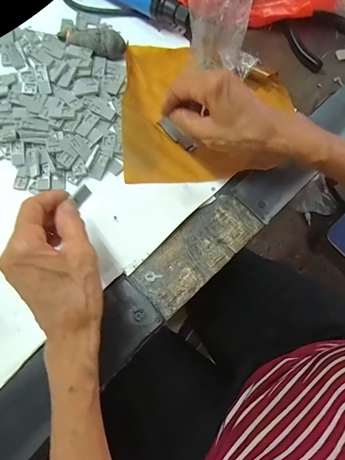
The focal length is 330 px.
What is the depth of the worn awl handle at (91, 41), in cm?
38.7
